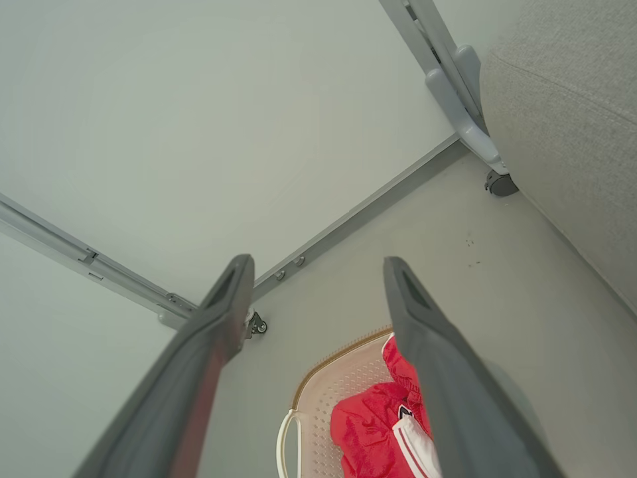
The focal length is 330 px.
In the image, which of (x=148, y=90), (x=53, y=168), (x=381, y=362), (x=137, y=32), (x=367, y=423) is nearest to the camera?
(x=367, y=423)

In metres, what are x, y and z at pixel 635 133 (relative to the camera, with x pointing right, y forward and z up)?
(0.215, 0.220, 0.072)

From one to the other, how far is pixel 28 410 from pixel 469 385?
0.832 metres

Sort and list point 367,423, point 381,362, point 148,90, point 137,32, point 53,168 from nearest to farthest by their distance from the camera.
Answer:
point 367,423
point 381,362
point 137,32
point 148,90
point 53,168

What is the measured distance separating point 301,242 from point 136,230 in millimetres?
459

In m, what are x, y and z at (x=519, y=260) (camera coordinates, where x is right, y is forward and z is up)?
(0.341, 0.562, -0.037)

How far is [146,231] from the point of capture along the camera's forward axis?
2.884ft

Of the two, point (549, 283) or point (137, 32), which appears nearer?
point (549, 283)

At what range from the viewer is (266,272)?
99.8 centimetres

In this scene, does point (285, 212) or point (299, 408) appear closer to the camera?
point (299, 408)

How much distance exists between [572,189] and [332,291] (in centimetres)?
61.9

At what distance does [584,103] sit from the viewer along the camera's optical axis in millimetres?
261

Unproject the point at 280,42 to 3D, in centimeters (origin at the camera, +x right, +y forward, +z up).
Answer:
(-7.5, 63.4, 38.7)

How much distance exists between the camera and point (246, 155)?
769 mm

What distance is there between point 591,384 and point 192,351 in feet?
1.692

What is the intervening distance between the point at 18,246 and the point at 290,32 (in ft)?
2.555

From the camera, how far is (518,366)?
0.470 metres

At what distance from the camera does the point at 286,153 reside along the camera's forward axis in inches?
30.44

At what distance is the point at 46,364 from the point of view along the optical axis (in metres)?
0.640

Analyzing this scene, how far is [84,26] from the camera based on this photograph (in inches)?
23.04

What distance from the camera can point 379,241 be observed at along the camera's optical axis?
84.4 centimetres

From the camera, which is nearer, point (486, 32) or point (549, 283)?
point (549, 283)

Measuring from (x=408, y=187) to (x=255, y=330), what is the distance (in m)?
0.585
